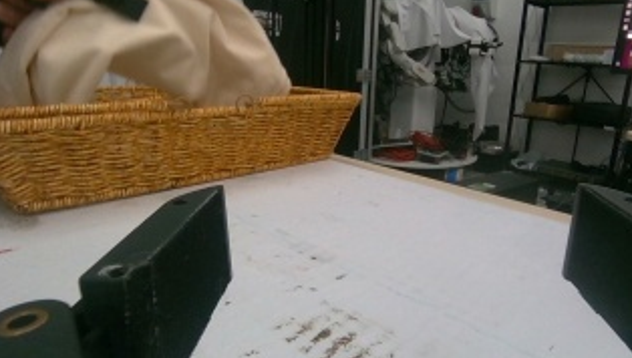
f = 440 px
Which is farther out, the cloth at pixel column 164, row 39 or the spot at pixel column 500, row 31? Answer: the spot at pixel column 500, row 31
Where in the image do you see the basket, and how far from the camera (in mm)? Answer: column 151, row 141, 401 millimeters
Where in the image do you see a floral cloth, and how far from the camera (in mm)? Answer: no floral cloth in view
